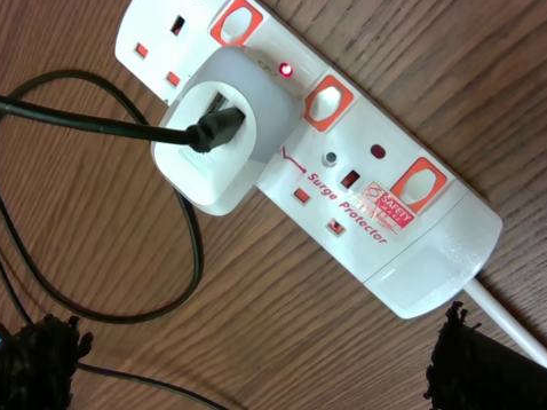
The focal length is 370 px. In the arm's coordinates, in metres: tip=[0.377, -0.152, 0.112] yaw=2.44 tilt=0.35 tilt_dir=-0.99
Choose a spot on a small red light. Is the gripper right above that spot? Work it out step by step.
Small red light: pixel (286, 68)
Where the gripper would land: (323, 215)
Error right in the picture ≈ -0.019 m
Error up in the picture ≈ 0.066 m
Picture right, in the arm's axes = (cos(yaw), sin(yaw)) = (cos(2.44), sin(2.44)) = (-0.764, 0.645)
Picture up, in the arm's axes = (-sin(yaw), cos(yaw)) = (-0.645, -0.764)
Move = error right * picture right + error up * picture up = -0.019 * (-0.764, 0.645) + 0.066 * (-0.645, -0.764) = (-0.028, -0.063) m
New position = tip + move = (0.377, -0.152) + (-0.028, -0.063) = (0.349, -0.215) m
Distance to move = sqrt((-0.028)^2 + (-0.063)^2) = 0.069 m
Lined up (within 0.02 m)? 0.069 >= 0.02, so no
